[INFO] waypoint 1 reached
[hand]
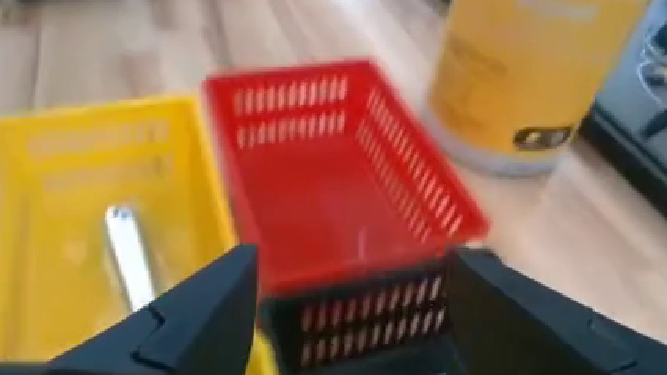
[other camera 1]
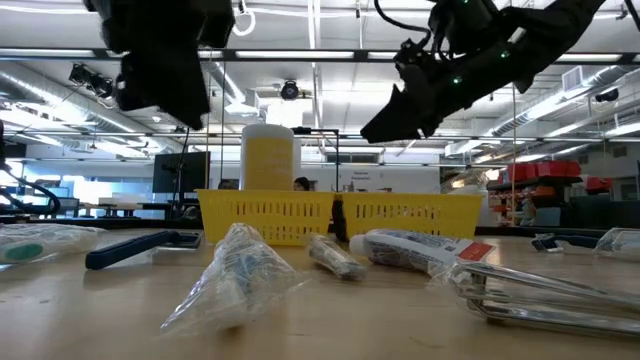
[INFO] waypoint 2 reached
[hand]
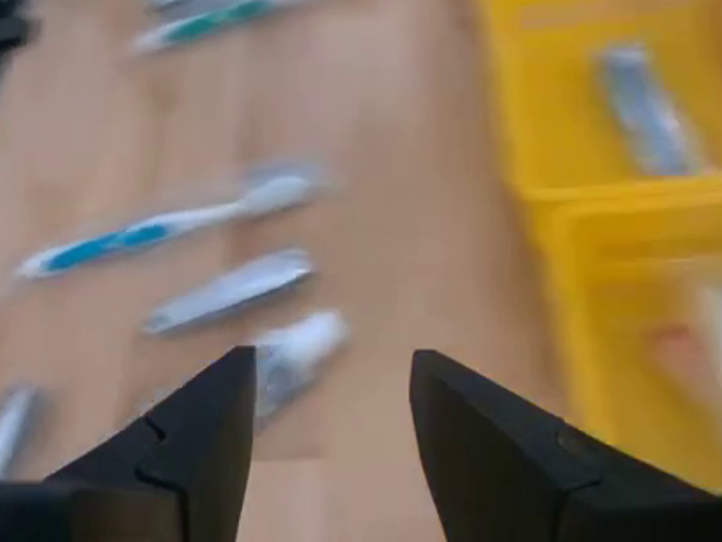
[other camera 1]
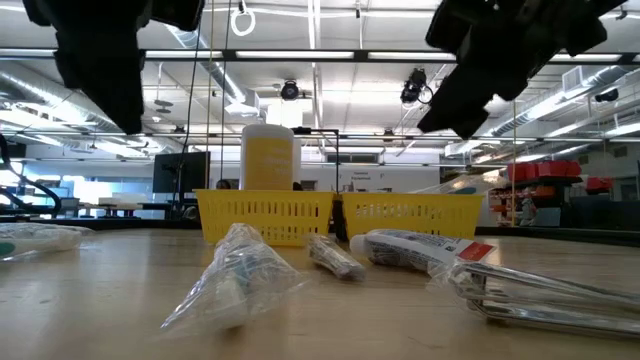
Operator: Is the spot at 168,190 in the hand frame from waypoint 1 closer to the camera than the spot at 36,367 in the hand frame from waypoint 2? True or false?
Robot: false
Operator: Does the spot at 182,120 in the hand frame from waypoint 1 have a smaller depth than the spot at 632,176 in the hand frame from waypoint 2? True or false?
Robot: false
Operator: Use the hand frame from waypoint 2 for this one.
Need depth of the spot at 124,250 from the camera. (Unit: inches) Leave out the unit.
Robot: 11.4
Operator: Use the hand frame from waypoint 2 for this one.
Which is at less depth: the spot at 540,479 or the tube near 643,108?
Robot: spot at 540,479
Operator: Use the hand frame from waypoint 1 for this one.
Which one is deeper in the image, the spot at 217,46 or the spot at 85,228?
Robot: spot at 217,46
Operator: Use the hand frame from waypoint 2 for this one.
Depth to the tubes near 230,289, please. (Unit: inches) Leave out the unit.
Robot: 10.0
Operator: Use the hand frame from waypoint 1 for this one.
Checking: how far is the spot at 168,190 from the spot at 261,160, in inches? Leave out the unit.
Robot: 2.5
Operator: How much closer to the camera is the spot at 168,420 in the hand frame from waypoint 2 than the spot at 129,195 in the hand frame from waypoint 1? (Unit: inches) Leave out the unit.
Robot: 9.3
